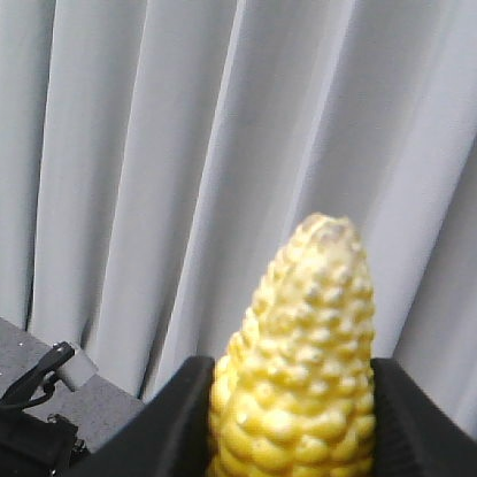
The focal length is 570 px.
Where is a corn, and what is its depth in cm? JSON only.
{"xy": [291, 418], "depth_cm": 9.7}
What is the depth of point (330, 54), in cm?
57.9
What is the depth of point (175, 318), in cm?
77.1
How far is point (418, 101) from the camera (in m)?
0.564
